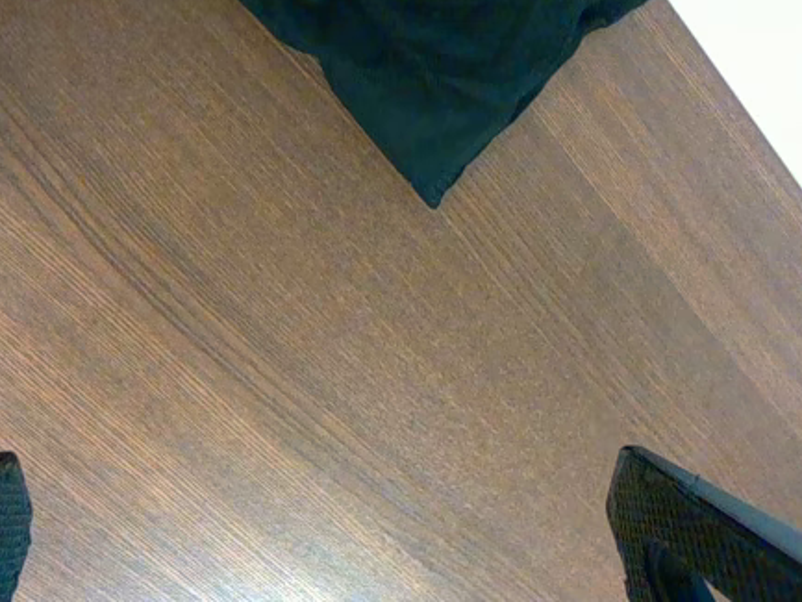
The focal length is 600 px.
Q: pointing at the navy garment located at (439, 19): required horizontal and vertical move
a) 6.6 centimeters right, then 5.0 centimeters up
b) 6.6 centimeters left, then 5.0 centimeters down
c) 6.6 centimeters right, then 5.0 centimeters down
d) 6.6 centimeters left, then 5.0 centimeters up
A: a
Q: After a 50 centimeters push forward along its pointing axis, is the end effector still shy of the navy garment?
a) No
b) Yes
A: a
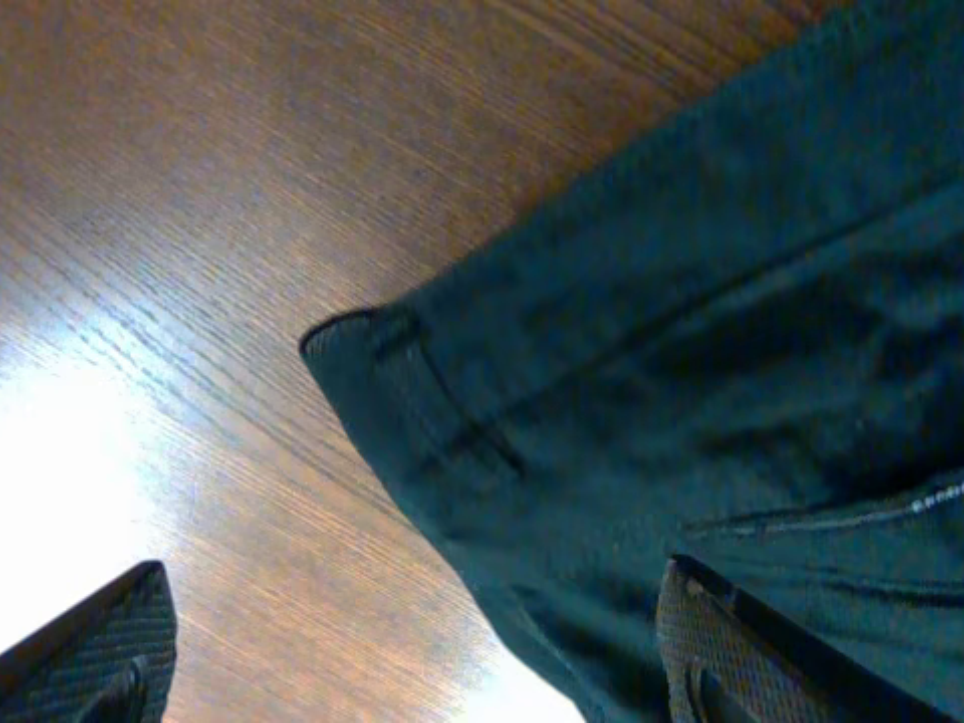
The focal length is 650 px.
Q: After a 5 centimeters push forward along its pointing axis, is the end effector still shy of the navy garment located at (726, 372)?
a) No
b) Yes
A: b
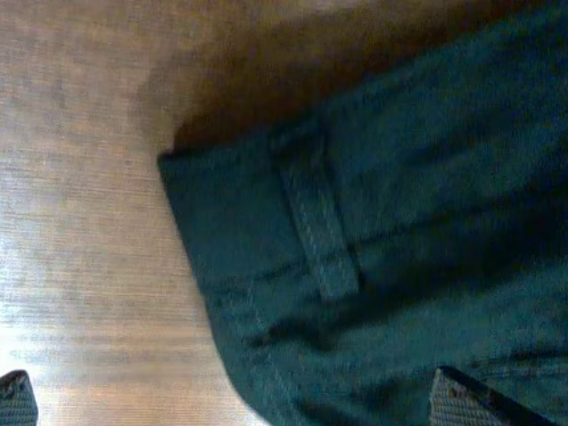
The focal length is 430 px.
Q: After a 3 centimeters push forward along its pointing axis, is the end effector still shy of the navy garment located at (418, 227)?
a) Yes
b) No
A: a
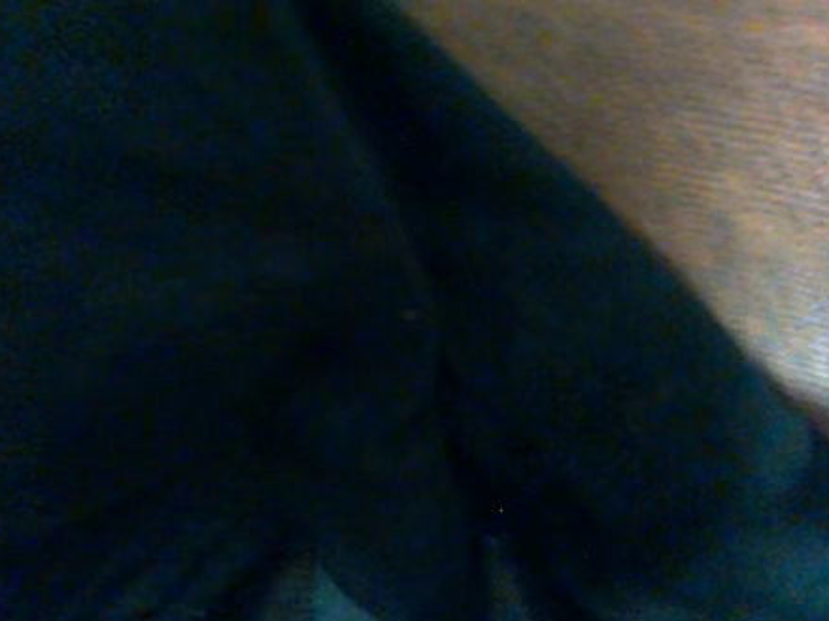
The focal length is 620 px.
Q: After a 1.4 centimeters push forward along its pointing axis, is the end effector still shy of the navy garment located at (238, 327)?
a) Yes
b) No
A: a
